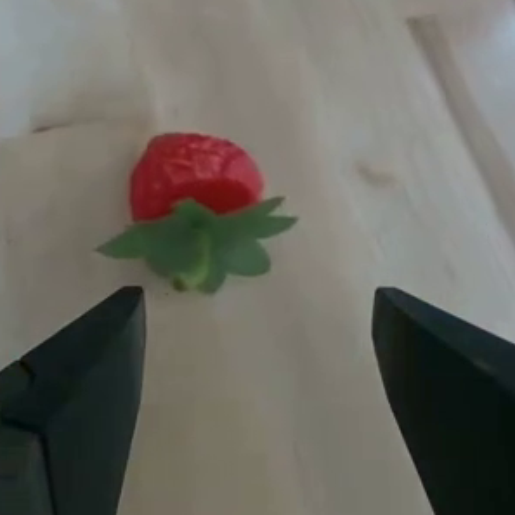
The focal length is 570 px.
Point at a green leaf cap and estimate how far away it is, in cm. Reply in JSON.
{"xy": [203, 240], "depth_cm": 12.7}
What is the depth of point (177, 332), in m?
0.142
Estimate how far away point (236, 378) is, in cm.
14.0
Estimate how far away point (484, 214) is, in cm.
16.4
